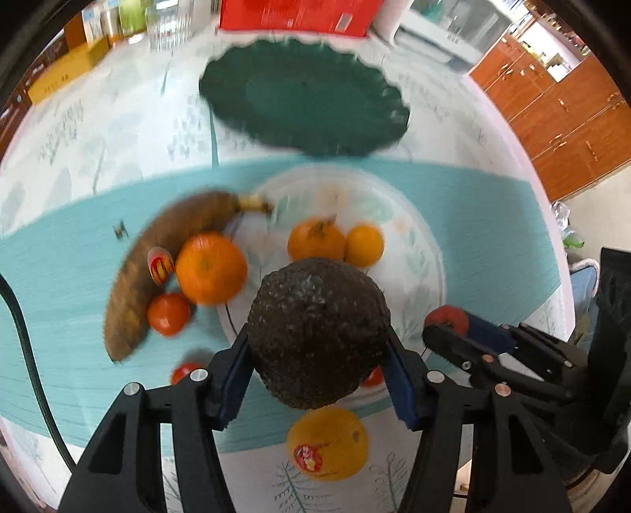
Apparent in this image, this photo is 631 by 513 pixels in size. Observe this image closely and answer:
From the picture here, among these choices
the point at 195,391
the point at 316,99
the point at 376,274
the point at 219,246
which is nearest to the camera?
the point at 195,391

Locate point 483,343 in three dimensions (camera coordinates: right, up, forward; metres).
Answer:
(0.112, -0.051, 0.126)

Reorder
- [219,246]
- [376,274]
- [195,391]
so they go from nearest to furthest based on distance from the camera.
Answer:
[195,391], [219,246], [376,274]

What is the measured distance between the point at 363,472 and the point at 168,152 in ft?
1.144

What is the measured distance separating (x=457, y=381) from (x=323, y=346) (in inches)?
8.08

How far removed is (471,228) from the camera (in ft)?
0.832

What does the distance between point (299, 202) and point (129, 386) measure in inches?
7.11

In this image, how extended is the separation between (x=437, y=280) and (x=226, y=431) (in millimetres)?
232

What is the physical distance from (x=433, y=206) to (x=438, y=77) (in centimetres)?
40.4

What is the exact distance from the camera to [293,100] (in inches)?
8.80

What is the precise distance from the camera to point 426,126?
0.282 metres

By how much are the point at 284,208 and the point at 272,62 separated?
0.746 ft

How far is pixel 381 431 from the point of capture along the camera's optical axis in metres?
0.171

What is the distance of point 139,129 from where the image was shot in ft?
0.587

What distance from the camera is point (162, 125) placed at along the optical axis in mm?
187

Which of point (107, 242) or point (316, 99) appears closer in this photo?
point (107, 242)

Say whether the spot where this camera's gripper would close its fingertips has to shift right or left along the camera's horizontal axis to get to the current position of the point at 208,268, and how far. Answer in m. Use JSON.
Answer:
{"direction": "left", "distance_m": 0.065}

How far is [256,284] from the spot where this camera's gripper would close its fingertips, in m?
0.067

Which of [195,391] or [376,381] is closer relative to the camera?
[195,391]

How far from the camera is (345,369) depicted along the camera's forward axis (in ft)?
0.295

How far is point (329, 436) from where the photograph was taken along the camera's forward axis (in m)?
0.118

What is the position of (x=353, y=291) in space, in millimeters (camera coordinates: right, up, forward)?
(16, -10, 93)

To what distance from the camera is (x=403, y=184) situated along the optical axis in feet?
0.779

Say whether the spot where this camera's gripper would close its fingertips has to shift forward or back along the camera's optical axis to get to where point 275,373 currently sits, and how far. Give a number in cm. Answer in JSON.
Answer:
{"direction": "back", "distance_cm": 4.5}

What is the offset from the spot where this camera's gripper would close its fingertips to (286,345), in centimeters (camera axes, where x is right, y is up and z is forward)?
(-0.9, 0.7, -4.8)

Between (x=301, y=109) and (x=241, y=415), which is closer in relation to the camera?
(x=241, y=415)

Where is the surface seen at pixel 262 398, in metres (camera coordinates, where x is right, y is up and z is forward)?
(-0.038, -0.097, 0.158)
